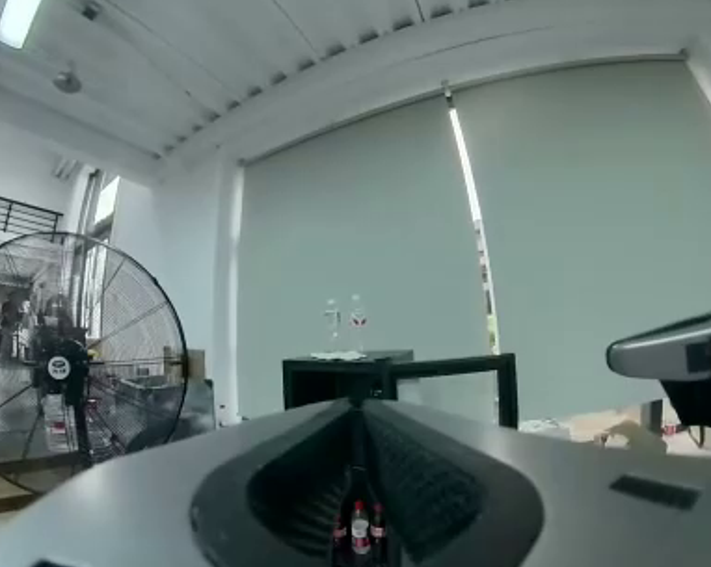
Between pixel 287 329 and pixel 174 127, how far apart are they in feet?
7.583

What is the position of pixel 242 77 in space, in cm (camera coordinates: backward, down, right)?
(-178.5, -162.7, -90.0)

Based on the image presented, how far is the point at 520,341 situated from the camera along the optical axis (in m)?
1.317

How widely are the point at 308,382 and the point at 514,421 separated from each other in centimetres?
70.5

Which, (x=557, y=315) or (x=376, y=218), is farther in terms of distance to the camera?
(x=376, y=218)

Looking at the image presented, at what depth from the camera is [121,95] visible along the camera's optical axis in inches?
65.96

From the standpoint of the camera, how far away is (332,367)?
0.890 metres

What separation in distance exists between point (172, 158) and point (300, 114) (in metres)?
1.718

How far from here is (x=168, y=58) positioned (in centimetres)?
145.5

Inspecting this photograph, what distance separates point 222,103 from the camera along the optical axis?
2046 millimetres

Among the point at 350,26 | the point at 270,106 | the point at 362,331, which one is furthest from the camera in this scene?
the point at 270,106

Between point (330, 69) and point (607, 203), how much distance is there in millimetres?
1970

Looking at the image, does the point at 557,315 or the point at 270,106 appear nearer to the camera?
the point at 557,315

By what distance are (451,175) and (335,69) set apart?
1132 mm

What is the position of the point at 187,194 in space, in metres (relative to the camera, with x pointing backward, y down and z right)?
(-2.434, -0.862, -1.675)

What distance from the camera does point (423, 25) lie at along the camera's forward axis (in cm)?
137.5

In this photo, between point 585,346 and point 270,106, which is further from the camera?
point 270,106

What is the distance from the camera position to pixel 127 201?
316.9cm

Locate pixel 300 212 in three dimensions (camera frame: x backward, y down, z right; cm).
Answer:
(-201.2, -52.5, -41.0)

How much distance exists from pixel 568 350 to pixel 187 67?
122.41 inches

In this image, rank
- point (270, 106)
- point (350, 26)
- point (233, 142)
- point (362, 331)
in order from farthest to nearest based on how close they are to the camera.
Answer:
point (233, 142) → point (270, 106) → point (350, 26) → point (362, 331)

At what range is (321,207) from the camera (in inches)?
76.05

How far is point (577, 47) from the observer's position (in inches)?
43.51
